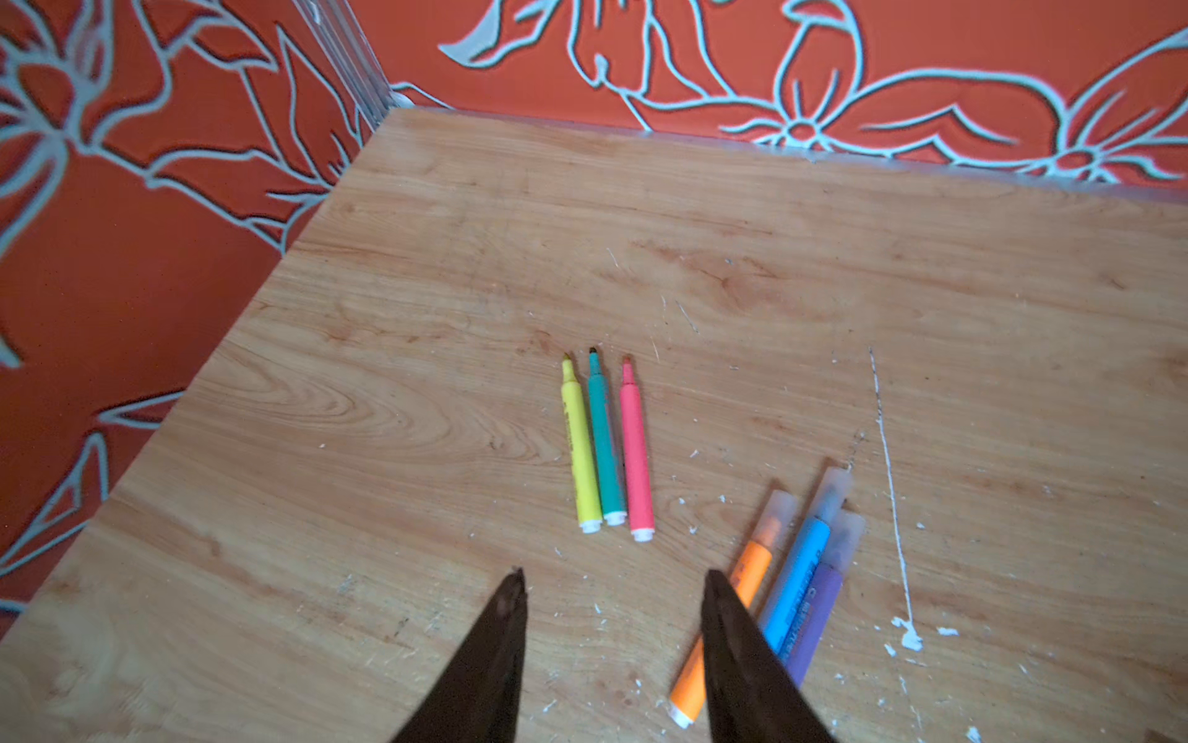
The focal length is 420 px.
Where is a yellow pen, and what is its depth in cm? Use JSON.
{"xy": [571, 391], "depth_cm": 30.8}
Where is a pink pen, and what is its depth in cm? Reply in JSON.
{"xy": [641, 517], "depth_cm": 26.5}
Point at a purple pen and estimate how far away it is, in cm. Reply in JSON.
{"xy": [847, 524], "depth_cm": 25.3}
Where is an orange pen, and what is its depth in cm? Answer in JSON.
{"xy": [687, 700], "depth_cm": 22.2}
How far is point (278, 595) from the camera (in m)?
0.278
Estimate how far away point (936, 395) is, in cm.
29.4
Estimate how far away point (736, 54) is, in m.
0.384
